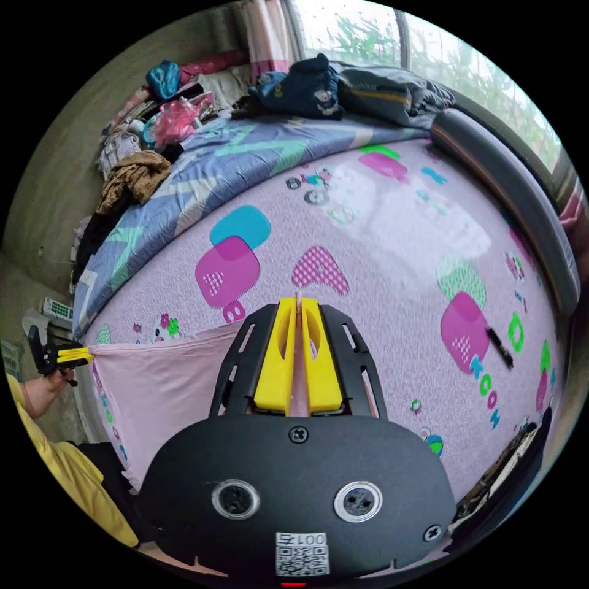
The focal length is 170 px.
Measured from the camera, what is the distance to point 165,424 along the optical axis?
215 millimetres
